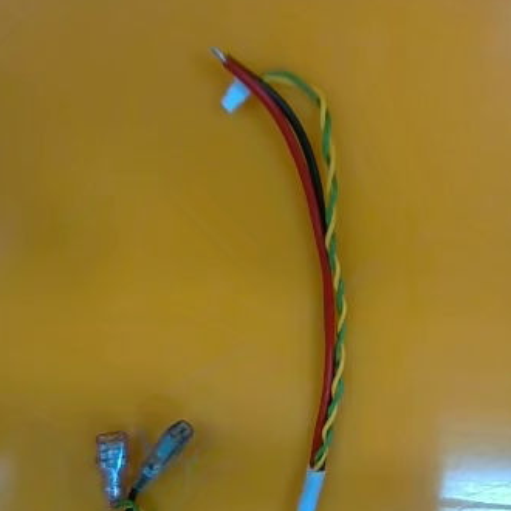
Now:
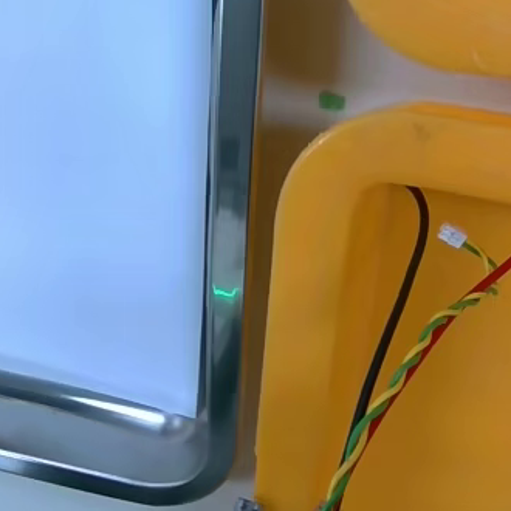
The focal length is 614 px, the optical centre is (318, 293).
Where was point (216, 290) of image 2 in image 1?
out of view
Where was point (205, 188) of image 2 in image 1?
out of view
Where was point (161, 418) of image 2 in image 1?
out of view
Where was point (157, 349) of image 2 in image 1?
out of view
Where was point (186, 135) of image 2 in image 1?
out of view
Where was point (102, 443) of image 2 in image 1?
out of view
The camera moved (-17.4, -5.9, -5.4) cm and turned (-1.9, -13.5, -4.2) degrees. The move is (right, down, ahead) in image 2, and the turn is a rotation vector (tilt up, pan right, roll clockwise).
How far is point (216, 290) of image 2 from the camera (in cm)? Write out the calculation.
Same point in image 1: out of view, so can't triangulate
Depth by eye ≈ 18.9 cm
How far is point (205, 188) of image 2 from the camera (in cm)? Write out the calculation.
Same point in image 1: out of view, so can't triangulate
Depth by eye ≈ 20.4 cm
